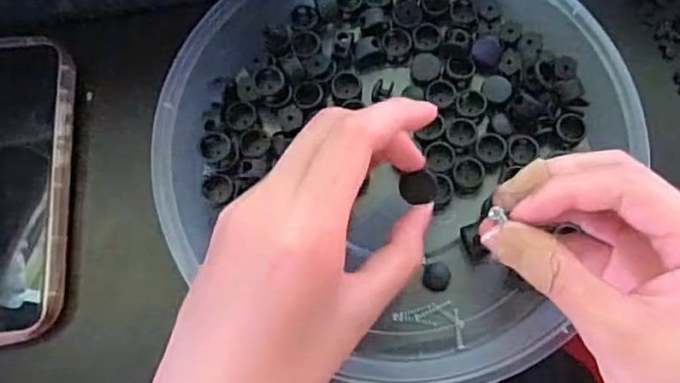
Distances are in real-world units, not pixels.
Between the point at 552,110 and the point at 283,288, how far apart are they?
18.6 centimetres

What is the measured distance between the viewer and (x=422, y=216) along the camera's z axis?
0.815 feet

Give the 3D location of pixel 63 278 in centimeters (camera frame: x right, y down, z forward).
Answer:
(-13.6, 4.3, 31.1)

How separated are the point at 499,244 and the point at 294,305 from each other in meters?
0.076

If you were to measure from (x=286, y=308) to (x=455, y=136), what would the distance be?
0.157 m

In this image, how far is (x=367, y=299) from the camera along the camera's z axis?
228 millimetres

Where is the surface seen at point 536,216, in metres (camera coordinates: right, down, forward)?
(0.072, 0.009, 0.210)

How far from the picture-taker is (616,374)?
20.1 centimetres

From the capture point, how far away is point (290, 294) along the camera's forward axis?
7.87 inches

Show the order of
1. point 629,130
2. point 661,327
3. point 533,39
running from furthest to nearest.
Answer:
1. point 533,39
2. point 629,130
3. point 661,327

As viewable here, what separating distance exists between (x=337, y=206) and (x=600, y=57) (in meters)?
0.179

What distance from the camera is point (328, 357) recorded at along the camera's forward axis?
0.727 ft

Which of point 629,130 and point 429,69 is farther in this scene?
point 429,69

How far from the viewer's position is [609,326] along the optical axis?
19.9 centimetres

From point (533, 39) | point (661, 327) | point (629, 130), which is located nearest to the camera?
point (661, 327)

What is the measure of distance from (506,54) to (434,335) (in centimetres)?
15.6

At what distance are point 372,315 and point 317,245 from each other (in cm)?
5.0

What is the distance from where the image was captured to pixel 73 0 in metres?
0.339

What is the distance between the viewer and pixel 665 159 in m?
0.377

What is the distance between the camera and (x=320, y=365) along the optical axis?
0.720 ft

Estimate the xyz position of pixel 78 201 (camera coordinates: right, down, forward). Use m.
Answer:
(-0.137, 0.005, 0.329)

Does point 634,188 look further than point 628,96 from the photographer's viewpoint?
No

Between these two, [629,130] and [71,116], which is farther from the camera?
[71,116]
